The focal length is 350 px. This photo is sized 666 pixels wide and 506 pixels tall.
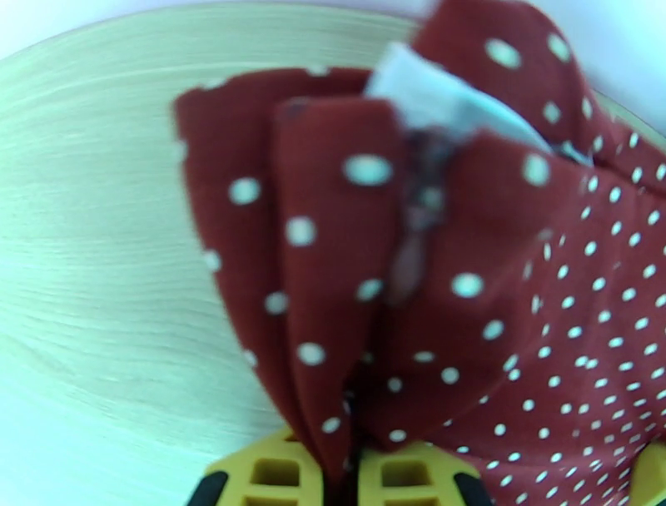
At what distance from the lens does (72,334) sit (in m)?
0.112

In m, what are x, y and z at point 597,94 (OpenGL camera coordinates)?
(0.161, 0.103, -0.147)

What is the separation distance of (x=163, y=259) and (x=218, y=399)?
0.056m

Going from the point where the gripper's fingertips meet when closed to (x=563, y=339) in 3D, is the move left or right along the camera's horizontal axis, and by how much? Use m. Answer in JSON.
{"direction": "right", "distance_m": 0.089}

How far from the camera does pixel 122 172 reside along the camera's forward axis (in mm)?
119

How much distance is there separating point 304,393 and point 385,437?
2.3cm

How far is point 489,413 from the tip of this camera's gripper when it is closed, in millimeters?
56

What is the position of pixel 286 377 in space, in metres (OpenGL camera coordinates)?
(-0.009, -0.022, -0.062)

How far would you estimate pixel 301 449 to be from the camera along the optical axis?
2.79 inches

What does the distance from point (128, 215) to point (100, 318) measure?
0.043 meters

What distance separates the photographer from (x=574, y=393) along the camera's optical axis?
0.371 feet

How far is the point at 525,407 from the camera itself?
0.110 metres

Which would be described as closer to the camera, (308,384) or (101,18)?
(308,384)

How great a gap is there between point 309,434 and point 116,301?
0.098 meters

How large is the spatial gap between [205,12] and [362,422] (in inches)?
7.14

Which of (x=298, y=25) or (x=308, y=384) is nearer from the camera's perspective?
(x=308, y=384)

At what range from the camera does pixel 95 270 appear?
115 millimetres

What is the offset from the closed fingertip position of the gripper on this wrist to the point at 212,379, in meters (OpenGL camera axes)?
(-0.048, 0.005, -0.027)

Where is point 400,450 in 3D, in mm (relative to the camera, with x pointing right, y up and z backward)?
(14, -43, -70)

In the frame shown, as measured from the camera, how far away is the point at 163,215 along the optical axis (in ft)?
0.393

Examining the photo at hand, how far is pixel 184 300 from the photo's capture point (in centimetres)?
11.9

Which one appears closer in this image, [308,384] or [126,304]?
[308,384]

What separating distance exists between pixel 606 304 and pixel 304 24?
0.609 feet

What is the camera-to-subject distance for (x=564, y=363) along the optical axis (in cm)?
11.4

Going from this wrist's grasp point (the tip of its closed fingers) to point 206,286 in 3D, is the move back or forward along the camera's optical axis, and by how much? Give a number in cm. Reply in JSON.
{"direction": "forward", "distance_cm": 3.0}
